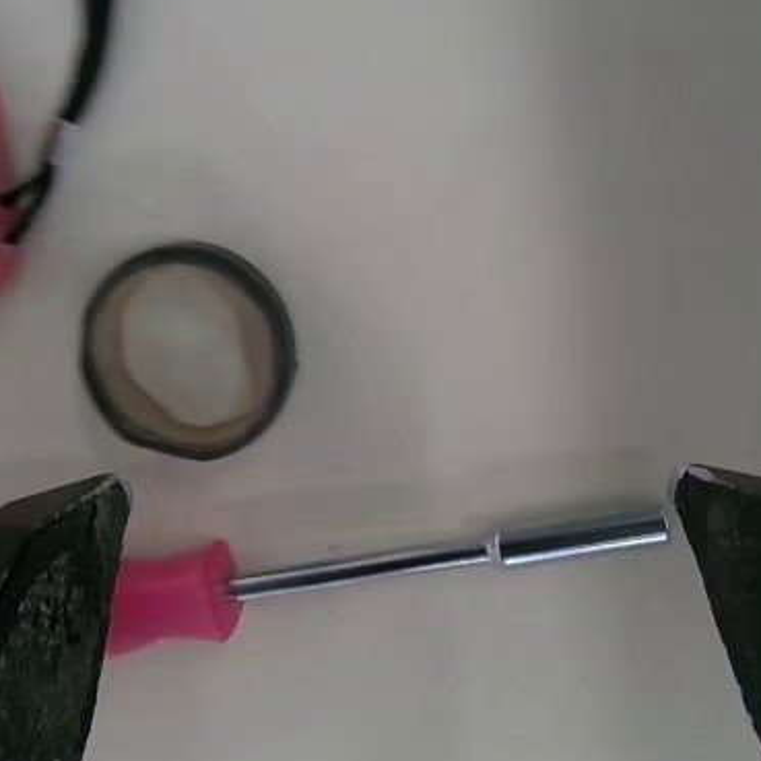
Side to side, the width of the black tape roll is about four centimetres.
